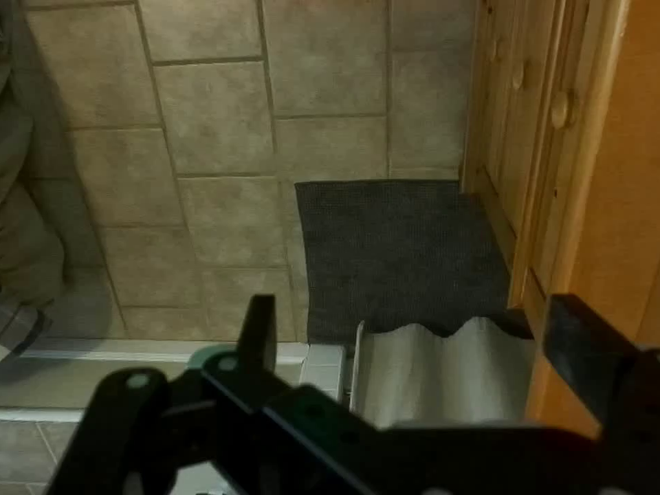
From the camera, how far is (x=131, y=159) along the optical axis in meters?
1.475

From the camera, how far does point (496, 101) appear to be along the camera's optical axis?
0.962 metres

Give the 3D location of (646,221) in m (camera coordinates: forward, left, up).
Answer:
(0.534, -0.330, 0.027)

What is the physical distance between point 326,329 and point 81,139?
3.179 ft

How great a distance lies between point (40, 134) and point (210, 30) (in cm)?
61.4

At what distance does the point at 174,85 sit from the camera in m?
1.354

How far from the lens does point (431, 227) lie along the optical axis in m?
1.501

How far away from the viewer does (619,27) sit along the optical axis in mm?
472

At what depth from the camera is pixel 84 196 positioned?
1552 mm

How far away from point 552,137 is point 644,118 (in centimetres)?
17.8

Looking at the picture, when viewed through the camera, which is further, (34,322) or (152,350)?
(152,350)

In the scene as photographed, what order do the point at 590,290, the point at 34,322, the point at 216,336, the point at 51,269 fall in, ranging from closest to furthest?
the point at 590,290, the point at 34,322, the point at 51,269, the point at 216,336

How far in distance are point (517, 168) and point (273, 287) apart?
1.016 m

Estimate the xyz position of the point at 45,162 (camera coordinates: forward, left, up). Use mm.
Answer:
(1502, 858, 256)

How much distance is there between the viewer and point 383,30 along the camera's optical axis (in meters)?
1.237

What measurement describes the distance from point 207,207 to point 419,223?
645 mm

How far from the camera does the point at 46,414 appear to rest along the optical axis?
1.614 m

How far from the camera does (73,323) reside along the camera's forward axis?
1.830 metres

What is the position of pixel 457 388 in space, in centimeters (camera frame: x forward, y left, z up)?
(137.7, -34.6, -38.5)

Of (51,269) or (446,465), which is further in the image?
(51,269)

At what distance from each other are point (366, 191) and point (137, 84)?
693 mm

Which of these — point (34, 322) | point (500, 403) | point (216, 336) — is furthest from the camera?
point (216, 336)
